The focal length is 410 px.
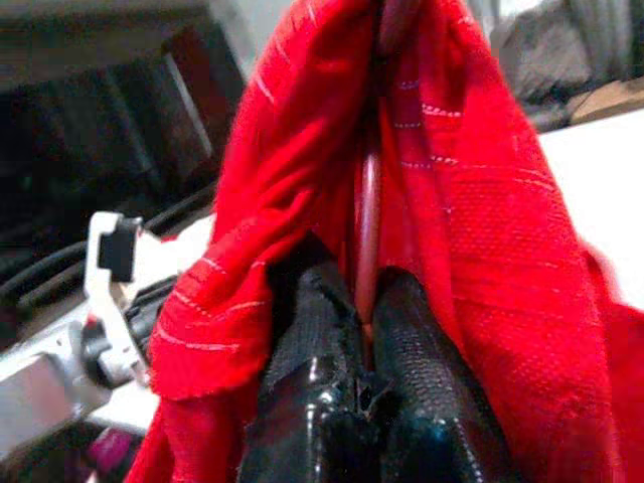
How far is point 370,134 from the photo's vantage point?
8.8cm

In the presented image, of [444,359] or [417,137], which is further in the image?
[417,137]

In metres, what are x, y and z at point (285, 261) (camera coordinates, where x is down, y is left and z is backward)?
(0.005, 0.008, -0.080)

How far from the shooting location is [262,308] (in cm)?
6.8

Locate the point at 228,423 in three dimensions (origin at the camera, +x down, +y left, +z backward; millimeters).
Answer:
(31, 17, -68)

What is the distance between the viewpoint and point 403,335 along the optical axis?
0.067m

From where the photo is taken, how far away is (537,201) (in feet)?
0.240

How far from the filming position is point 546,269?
71 mm

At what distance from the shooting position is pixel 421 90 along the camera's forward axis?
79mm

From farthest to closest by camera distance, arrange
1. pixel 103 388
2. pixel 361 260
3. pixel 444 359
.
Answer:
pixel 103 388 > pixel 361 260 > pixel 444 359

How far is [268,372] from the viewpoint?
6.1 cm

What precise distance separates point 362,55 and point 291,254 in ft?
0.134

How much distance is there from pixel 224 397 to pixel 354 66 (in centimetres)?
6.4

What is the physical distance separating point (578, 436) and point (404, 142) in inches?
2.38

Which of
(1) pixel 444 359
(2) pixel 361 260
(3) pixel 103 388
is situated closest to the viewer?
(1) pixel 444 359

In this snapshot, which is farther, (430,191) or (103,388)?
(103,388)

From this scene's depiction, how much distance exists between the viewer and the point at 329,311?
0.219 ft

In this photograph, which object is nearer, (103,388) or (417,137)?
(417,137)

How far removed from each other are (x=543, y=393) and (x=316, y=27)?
0.246 ft

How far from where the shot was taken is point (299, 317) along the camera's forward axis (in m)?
0.066

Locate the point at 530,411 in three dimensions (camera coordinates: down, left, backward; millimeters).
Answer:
(30, -35, -69)
